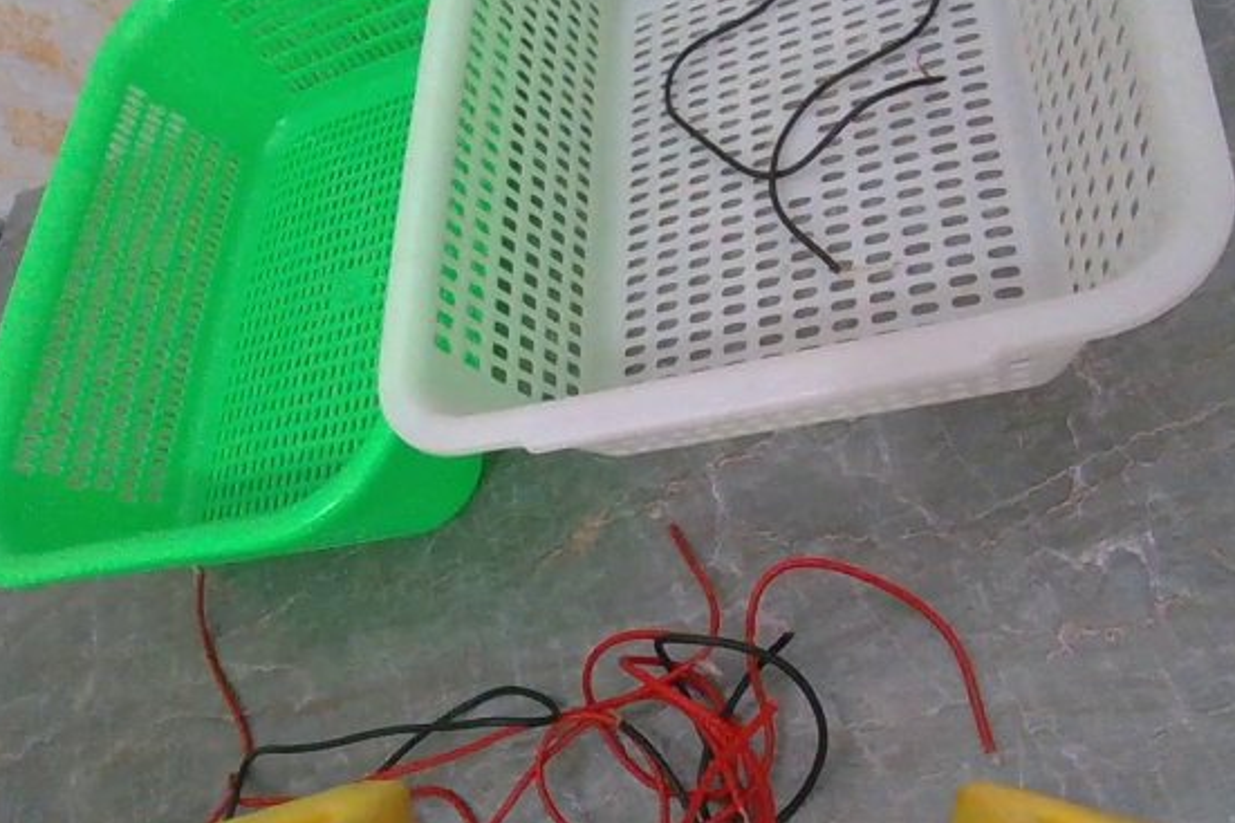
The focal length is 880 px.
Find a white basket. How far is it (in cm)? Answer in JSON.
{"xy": [604, 290], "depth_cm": 40.6}
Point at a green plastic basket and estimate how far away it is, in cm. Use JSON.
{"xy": [180, 413], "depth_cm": 49.0}
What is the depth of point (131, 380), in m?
0.474
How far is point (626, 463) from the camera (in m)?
0.383
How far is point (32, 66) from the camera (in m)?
0.582
